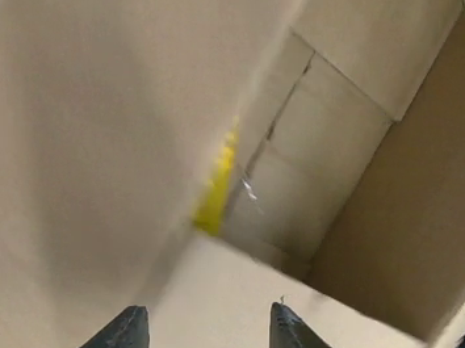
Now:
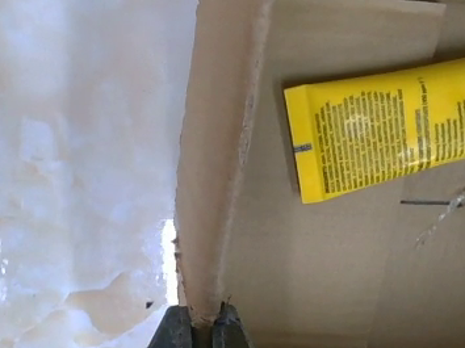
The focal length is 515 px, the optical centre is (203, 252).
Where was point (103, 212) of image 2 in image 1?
out of view
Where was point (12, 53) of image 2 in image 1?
out of view
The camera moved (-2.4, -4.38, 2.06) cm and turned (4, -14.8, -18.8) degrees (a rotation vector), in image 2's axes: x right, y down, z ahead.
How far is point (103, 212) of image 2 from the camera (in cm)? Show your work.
In image 1: out of view, so can't triangulate
Depth ≈ 21.4 cm
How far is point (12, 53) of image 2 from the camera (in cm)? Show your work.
In image 1: out of view, so can't triangulate
Depth ≈ 18.7 cm
